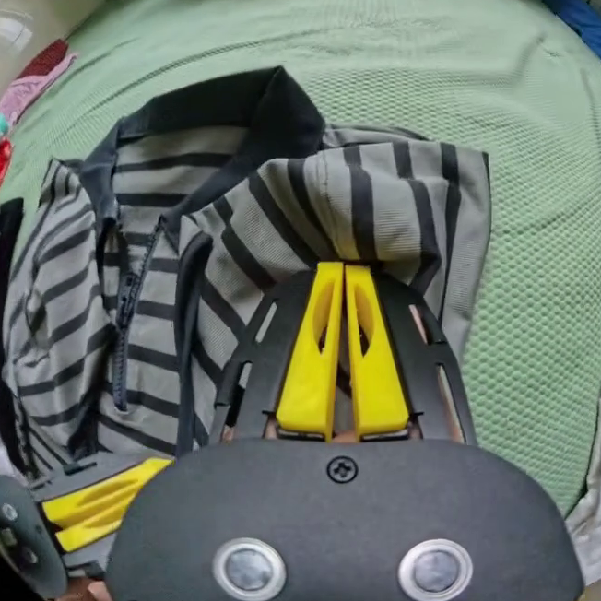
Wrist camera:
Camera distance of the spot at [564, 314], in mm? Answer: Approx. 141 mm.
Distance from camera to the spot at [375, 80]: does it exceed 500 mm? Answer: No.
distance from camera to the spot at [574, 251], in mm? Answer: Approx. 145 mm.
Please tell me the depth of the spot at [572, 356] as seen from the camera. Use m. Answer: Approx. 0.135 m.
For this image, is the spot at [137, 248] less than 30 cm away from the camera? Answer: Yes.
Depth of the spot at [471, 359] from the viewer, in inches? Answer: Approx. 6.1 in.
